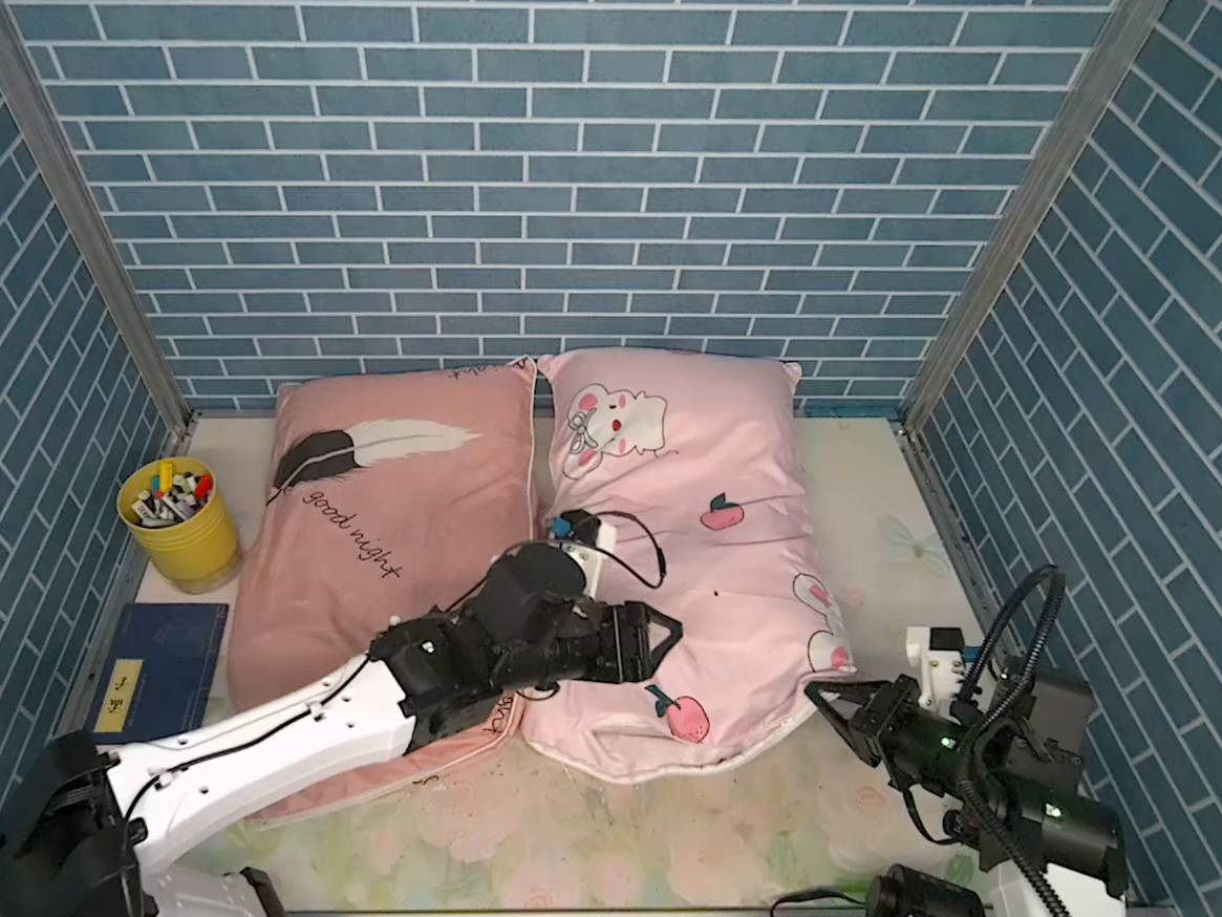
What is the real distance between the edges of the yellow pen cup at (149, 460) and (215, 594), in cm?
19.2
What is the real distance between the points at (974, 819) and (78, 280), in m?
1.124
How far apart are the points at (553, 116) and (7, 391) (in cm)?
69.2
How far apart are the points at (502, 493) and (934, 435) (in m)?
0.711
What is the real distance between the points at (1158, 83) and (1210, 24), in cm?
6.5
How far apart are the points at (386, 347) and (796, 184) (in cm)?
61.0
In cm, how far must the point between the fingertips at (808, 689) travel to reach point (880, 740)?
10.9
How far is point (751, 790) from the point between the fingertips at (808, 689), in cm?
17.3
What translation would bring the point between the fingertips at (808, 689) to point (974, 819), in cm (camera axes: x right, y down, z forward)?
4.2, 3.8, -20.4
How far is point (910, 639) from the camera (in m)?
0.725
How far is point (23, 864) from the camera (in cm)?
44.1
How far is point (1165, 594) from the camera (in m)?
0.789
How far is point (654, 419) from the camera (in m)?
1.048
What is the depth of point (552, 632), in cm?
58.0
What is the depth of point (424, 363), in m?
1.191
